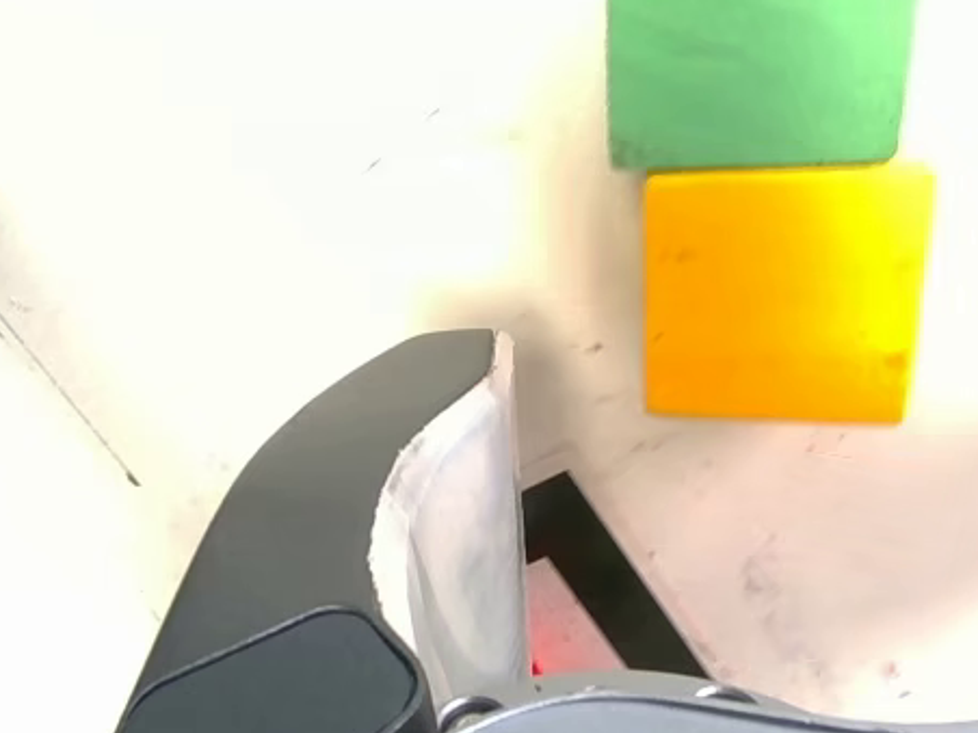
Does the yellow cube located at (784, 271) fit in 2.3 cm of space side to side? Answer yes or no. no
